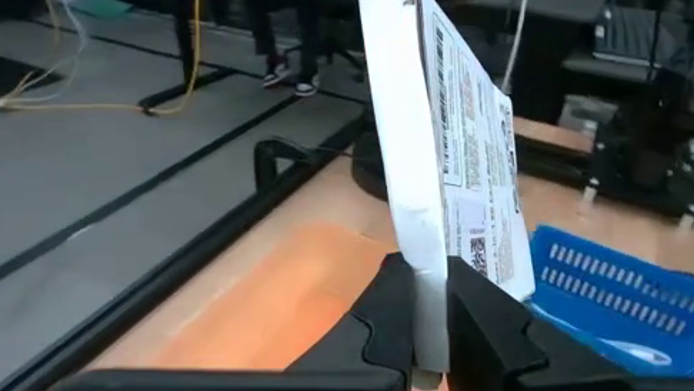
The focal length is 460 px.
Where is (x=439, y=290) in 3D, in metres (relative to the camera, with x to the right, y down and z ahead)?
(0.018, 0.019, 0.092)

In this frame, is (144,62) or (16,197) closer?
(16,197)

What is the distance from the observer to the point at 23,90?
292.8cm

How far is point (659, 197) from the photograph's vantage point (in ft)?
1.698

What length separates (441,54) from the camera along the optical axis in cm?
11.5

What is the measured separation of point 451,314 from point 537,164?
559mm

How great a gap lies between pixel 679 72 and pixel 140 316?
0.543 m

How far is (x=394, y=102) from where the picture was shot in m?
0.098

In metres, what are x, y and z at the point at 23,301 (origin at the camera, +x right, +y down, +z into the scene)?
(-1.035, 0.342, 1.517)

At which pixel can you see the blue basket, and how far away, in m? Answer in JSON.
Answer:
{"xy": [636, 297], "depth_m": 0.377}

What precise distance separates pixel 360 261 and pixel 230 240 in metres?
0.141

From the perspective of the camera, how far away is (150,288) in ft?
1.245

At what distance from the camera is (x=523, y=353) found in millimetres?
61

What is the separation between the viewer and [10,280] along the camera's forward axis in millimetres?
1595

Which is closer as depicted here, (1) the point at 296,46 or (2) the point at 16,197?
(2) the point at 16,197

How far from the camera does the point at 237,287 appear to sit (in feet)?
1.091

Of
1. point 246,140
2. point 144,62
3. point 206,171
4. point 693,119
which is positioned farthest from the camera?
point 144,62

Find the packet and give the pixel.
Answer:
(443,170)

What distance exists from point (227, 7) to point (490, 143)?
13.687 ft
